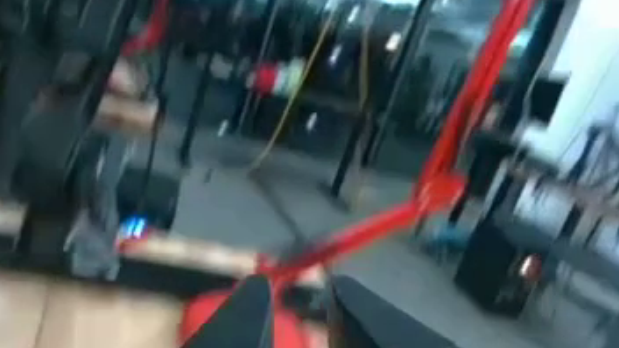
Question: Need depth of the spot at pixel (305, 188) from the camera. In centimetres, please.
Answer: The spot at pixel (305, 188) sits about 501.2cm away.

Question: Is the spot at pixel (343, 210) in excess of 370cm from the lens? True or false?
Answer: True

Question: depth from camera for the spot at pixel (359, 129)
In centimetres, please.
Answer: 524.1cm or so.

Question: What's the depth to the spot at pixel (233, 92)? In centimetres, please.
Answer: About 489.0cm.

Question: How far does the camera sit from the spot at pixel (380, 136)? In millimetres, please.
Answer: That's 5327mm.

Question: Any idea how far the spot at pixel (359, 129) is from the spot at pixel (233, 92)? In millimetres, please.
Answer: They're about 1196mm apart.

